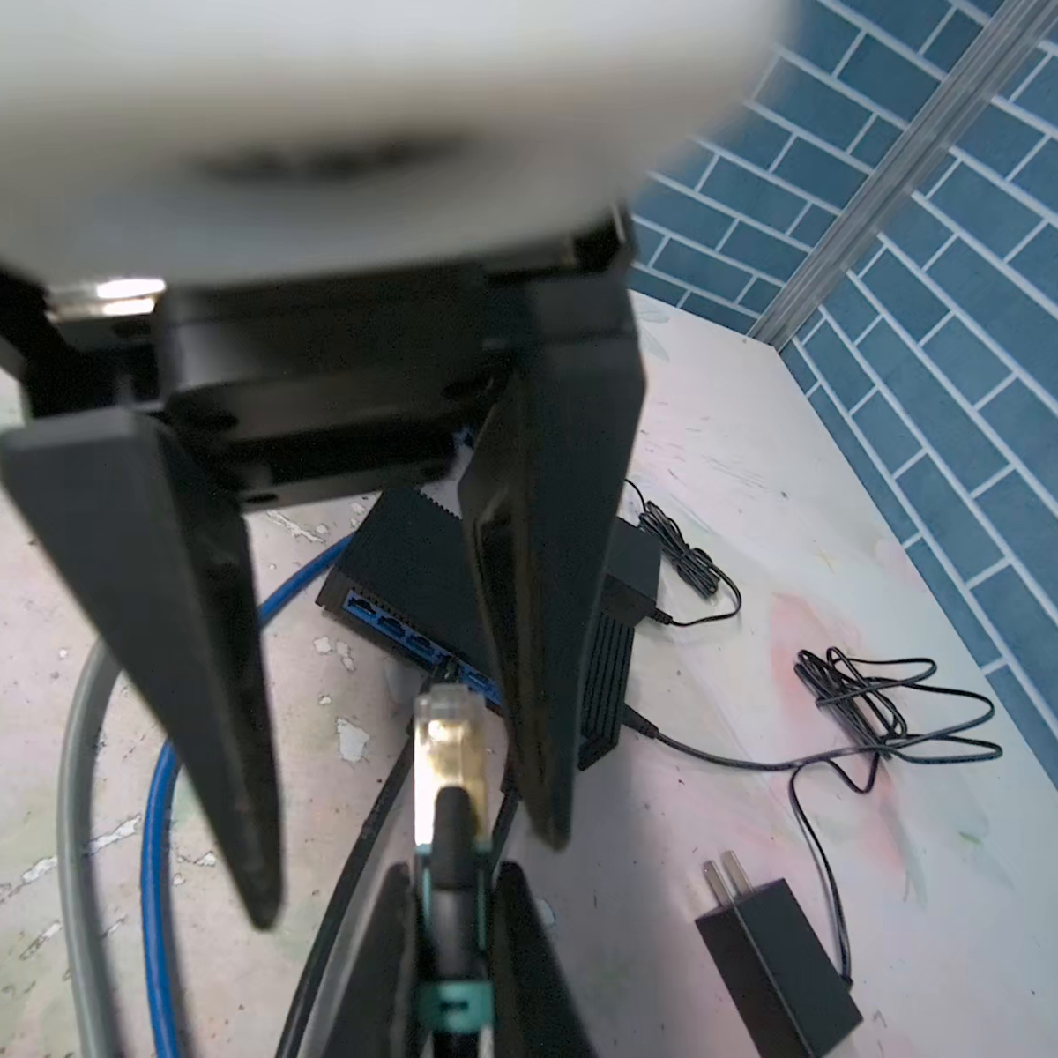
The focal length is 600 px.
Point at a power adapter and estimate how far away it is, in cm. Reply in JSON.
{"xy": [778, 951], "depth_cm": 22.7}
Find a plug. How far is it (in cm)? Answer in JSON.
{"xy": [448, 733], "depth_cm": 9.8}
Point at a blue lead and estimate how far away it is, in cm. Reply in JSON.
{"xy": [157, 823], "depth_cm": 19.5}
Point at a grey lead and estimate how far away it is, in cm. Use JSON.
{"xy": [75, 779], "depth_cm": 19.9}
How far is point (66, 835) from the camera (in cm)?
18.9
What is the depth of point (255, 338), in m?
0.08
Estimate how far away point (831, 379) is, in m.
0.68
